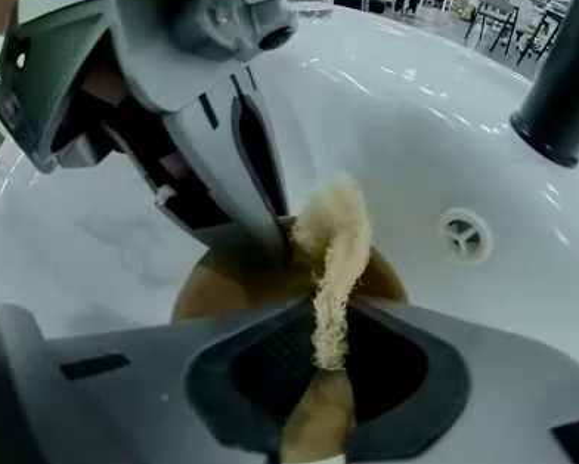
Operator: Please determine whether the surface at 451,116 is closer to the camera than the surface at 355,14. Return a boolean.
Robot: True
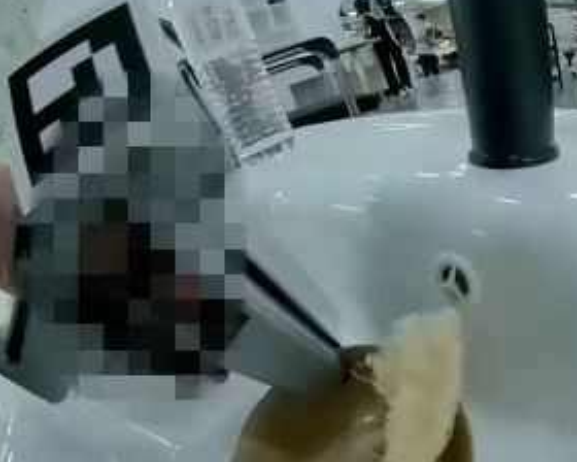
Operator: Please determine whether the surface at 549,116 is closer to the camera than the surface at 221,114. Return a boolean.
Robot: True
